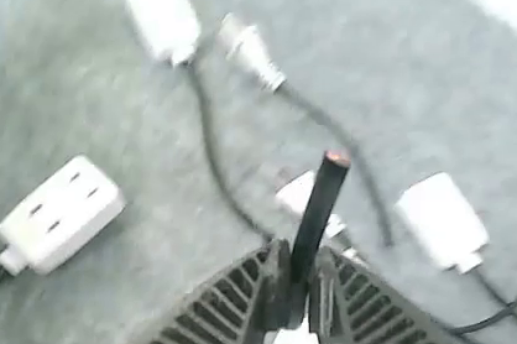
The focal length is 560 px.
the white plug at pixel [55, 220] observed depth ... 28.4 cm
the white plug at pixel [55, 220] span across ... 3.8 cm
the white connector at pixel [160, 6] / the white plug at pixel [55, 220] distance ... 17.6 cm
